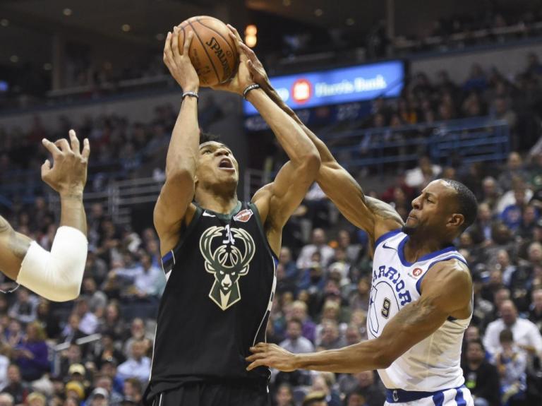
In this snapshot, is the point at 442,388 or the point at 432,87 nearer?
the point at 442,388

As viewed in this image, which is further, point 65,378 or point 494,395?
point 65,378

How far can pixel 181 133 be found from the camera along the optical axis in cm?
464

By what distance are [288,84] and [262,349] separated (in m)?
16.9

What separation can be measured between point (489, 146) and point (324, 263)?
4740mm

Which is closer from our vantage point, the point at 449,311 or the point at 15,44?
the point at 449,311

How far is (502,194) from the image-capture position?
13.5 m

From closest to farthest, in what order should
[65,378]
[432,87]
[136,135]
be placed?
[65,378] → [432,87] → [136,135]

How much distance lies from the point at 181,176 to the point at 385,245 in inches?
60.6

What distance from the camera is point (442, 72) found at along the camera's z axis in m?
19.3

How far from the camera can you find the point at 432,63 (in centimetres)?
2014

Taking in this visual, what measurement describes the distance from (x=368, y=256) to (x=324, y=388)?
3632mm

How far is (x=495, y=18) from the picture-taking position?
72.3 feet

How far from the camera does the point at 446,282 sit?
4953 millimetres

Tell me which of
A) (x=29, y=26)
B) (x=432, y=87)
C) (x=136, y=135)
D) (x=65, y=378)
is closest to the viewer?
(x=65, y=378)

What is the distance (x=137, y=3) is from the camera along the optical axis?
2702 centimetres

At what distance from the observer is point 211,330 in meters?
4.54

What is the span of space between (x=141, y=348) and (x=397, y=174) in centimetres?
744

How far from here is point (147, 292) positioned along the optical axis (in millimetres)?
15180

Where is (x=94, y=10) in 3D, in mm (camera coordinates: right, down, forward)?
(-5194, -5683, 27781)

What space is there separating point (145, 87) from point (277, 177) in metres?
21.5

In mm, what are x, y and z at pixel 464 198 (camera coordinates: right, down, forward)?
(1090, -24, 5301)

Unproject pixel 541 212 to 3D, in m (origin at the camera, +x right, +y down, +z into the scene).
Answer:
(3.53, 0.12, 12.30)
